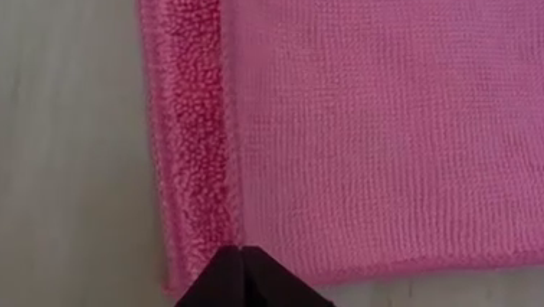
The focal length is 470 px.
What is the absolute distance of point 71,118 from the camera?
11.6 centimetres

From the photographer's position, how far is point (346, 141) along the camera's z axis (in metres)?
0.133

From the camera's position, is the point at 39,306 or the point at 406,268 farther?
the point at 406,268

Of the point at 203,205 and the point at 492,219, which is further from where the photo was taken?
the point at 492,219

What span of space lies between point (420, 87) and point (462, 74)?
1.4 cm

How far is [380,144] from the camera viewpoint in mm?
136

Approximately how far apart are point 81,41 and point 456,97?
0.107 metres

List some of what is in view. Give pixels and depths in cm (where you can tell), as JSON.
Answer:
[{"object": "pink towel", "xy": [220, 235]}, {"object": "fuzzy strip", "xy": [187, 117], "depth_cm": 12.0}]

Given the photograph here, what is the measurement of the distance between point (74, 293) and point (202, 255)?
0.035 m

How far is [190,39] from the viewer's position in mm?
123

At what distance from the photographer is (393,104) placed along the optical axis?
0.139 metres

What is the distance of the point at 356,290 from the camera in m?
0.135

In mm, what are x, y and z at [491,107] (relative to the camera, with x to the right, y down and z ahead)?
(63, -13, 148)

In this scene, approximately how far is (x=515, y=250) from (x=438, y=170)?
0.032 m

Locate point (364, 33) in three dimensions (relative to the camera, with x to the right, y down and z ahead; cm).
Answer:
(2.5, -3.3, 13.9)

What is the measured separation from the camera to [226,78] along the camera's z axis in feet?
0.409

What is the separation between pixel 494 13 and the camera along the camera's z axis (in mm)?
153
